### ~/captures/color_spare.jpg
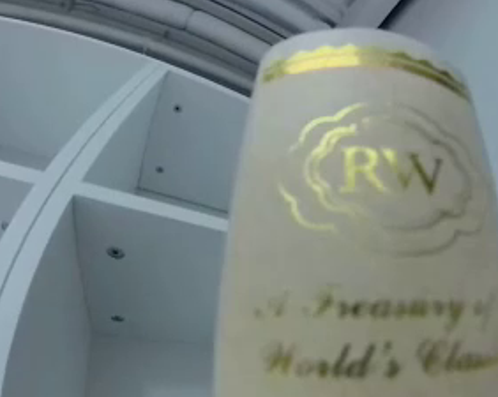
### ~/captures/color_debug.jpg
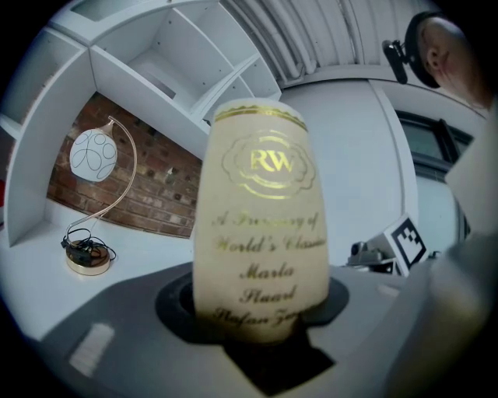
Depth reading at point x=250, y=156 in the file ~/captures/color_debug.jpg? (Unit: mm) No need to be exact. Approx. 62 millimeters.
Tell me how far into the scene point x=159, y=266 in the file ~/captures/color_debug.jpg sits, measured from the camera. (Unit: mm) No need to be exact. Approx. 337 millimeters.
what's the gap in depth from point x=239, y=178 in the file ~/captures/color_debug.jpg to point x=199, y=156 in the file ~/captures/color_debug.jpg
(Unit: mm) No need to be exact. Approx. 479 millimeters.
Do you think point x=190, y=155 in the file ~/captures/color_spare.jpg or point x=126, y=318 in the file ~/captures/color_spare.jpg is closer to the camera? Point x=126, y=318 in the file ~/captures/color_spare.jpg.
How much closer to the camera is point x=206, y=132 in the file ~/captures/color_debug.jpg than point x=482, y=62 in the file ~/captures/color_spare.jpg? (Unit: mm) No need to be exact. 196 millimeters.
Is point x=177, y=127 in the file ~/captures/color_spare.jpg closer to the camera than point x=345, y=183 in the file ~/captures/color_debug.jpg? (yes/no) Yes.
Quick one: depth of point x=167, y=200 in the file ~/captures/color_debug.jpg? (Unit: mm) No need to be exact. Approx. 528 millimeters.
